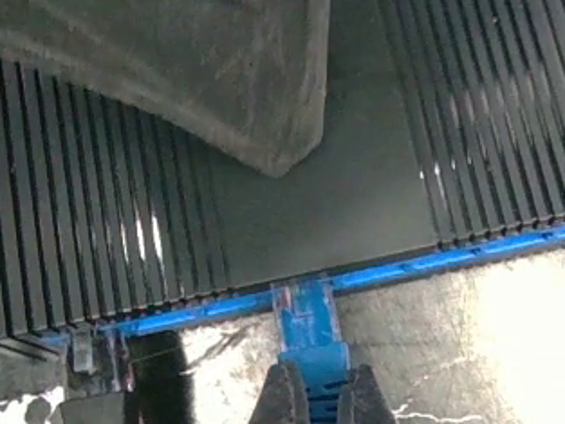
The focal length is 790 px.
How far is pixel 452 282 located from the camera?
0.176 metres

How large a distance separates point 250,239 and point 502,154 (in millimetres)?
50

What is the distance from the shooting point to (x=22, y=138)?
0.163 metres

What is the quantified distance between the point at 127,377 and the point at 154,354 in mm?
21

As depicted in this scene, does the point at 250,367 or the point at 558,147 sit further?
the point at 250,367

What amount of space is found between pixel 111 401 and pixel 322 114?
0.070 meters

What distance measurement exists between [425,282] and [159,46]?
86 millimetres

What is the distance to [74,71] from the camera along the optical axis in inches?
4.41

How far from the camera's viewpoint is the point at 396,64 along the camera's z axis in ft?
0.497

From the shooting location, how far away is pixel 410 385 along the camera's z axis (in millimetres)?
174

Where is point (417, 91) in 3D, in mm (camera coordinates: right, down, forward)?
(26, -23, 150)

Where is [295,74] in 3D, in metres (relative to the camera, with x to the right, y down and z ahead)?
(0.002, -0.022, 0.132)

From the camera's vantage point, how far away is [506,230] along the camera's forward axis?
14.5 centimetres

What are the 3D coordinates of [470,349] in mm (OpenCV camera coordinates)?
(43, 31, 174)

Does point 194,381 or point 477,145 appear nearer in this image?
point 477,145

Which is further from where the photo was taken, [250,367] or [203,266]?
[250,367]

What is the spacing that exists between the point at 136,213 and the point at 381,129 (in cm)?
5.0

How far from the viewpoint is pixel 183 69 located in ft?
0.405

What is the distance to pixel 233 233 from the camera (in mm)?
149

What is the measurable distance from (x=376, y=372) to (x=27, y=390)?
3.21 inches

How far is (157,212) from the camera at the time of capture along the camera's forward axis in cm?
15.3
